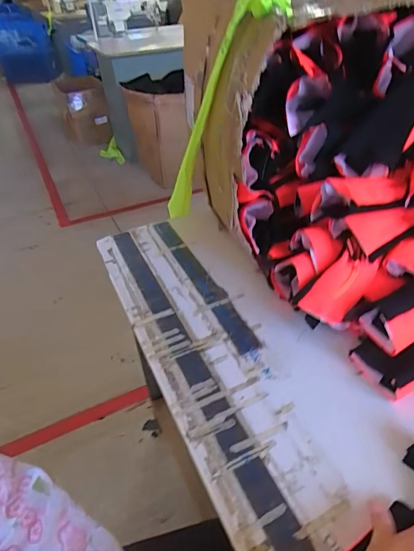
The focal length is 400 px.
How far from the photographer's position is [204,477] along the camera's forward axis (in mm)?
488

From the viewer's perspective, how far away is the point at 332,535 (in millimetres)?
420

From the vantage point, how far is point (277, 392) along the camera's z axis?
568 mm

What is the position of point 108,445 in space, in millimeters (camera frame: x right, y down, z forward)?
(-313, 547, 1317)

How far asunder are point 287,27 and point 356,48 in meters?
0.22

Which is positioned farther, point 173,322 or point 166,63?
point 166,63

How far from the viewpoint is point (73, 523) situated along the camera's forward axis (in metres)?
0.36

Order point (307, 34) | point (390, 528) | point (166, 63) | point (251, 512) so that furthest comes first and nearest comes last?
point (166, 63) → point (307, 34) → point (251, 512) → point (390, 528)

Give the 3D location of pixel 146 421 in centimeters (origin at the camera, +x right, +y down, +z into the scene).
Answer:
(-20.0, 48.9, 136.0)

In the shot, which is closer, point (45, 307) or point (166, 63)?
point (45, 307)

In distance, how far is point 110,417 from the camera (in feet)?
4.53

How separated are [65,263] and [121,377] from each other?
0.83 metres

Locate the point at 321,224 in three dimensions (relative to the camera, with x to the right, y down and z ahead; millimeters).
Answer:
(191, -85, 654)

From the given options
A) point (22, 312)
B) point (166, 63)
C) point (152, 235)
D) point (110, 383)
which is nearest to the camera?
point (152, 235)

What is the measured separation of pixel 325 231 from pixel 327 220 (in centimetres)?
2.6

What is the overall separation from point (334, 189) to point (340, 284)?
14.3 centimetres

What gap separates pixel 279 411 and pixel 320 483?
105 millimetres

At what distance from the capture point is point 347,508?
1.436 feet

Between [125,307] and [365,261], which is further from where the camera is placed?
[125,307]

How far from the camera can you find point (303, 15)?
529mm

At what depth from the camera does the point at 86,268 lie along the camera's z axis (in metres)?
2.13

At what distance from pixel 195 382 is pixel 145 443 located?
33.25 inches

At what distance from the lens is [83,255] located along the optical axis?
7.105 feet
